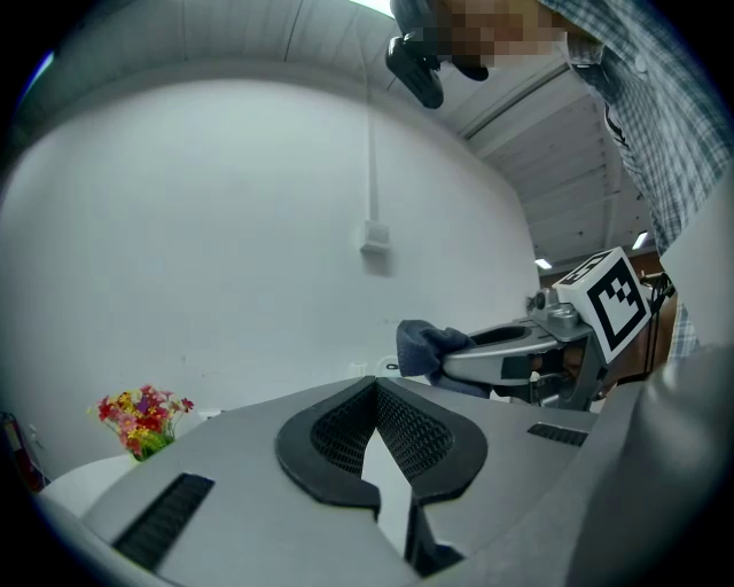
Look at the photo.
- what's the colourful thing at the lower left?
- a bunch of flowers
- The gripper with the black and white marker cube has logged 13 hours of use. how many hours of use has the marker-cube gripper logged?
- 13 hours
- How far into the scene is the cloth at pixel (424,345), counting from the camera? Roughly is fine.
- 137 mm
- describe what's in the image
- A fisheye view over a grey gripper with black textured jaws, with a second gripper holding a dark blue cloth on the right, a person in a checked shirt, and colourful flowers on the left against a white wall.
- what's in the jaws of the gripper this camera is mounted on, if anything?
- Nothing, the near gripper's jaws look empty.
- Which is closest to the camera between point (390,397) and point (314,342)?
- Point (390,397)
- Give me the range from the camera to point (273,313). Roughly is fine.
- 405 mm
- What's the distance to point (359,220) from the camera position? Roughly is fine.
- 547 mm
